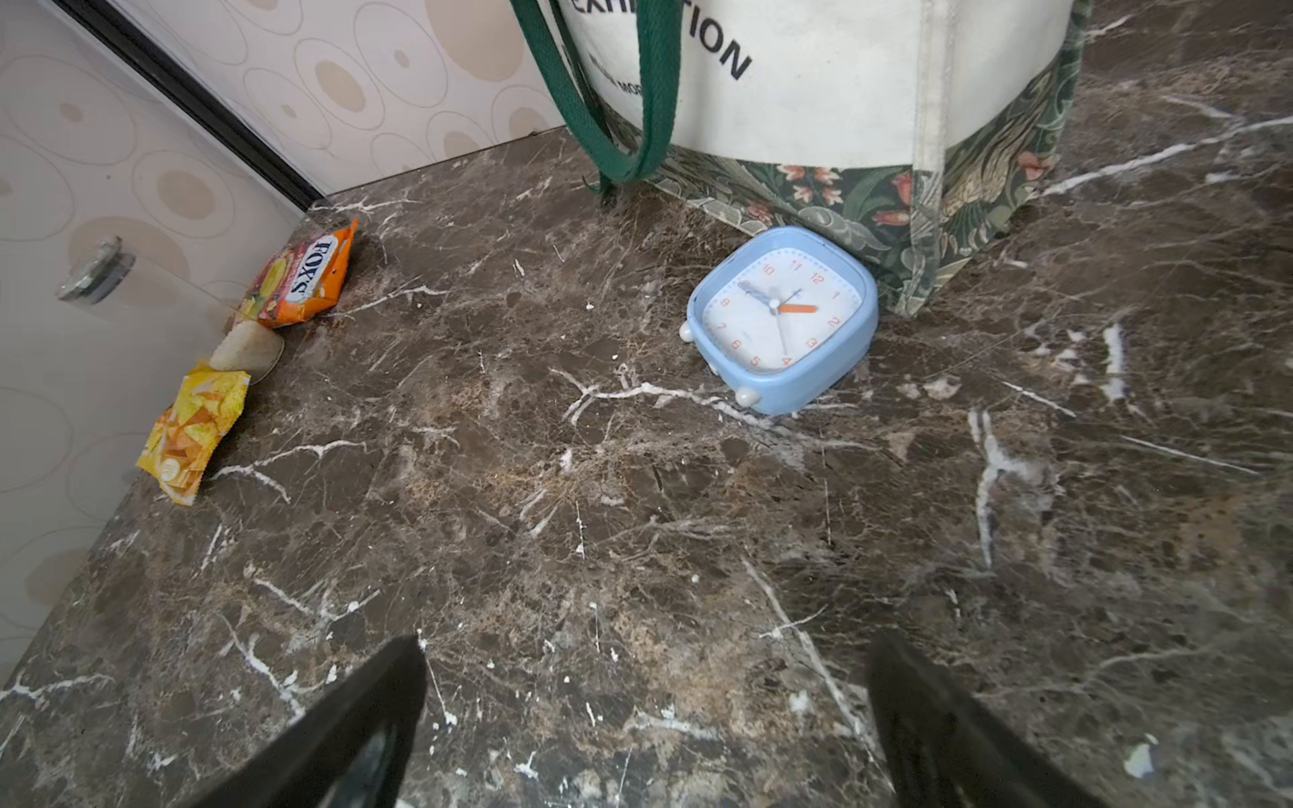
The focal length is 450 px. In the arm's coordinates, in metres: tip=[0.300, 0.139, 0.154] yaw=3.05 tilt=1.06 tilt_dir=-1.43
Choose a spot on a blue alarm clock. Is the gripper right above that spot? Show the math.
Blue alarm clock: at (783, 310)
Where the gripper would land: (762, 680)
Offset right in the picture ~ 0.039 m
Offset up in the picture ~ 0.167 m
Picture right, in the arm's axes = (cos(yaw), sin(yaw)) = (cos(3.05), sin(3.05)) = (-0.996, 0.091)
Picture up, in the arm's axes = (-sin(yaw), cos(yaw)) = (-0.091, -0.996)
Move = offset right * picture right + offset up * picture up = 0.039 * (-0.996, 0.091) + 0.167 * (-0.091, -0.996) = (-0.054, -0.163) m
Target = tip + move = (0.300, 0.139) + (-0.054, -0.163) = (0.246, -0.024) m
Distance to move = sqrt((-0.054)**2 + (-0.163)**2) = 0.172 m
Lined up (within 0.02 m)? 0.172 >= 0.02, so no
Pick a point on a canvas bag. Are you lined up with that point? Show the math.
Canvas bag: at (869, 122)
Where the gripper would land: (762, 680)
Offset right in the picture ~ 0.086 m
Offset up in the picture ~ 0.186 m
Picture right, in the arm's axes = (cos(yaw), sin(yaw)) = (cos(3.05), sin(3.05)) = (-0.996, 0.091)
Picture up, in the arm's axes = (-sin(yaw), cos(yaw)) = (-0.091, -0.996)
Move = offset right * picture right + offset up * picture up = 0.086 * (-0.996, 0.091) + 0.186 * (-0.091, -0.996) = (-0.103, -0.177) m
Target = tip + move = (0.300, 0.139) + (-0.103, -0.177) = (0.197, -0.038) m
Distance to move = sqrt((-0.103)**2 + (-0.177)**2) = 0.205 m
Lined up (within 0.02 m)? 0.205 >= 0.02, so no
